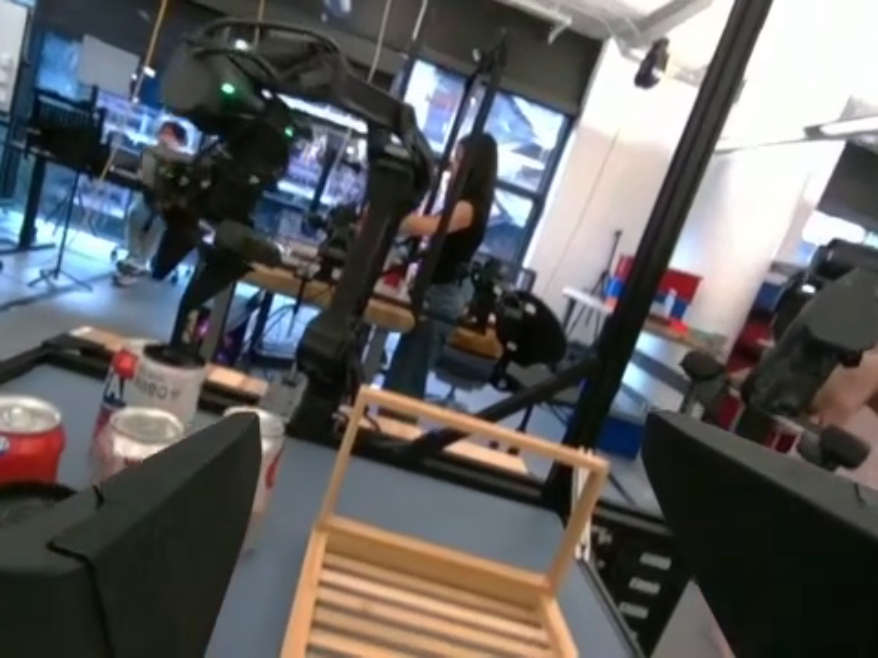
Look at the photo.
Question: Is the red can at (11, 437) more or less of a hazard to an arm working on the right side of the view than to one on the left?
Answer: less

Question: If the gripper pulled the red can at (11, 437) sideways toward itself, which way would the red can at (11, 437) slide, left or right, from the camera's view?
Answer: right

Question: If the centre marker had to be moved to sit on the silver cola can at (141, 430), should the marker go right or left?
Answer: left

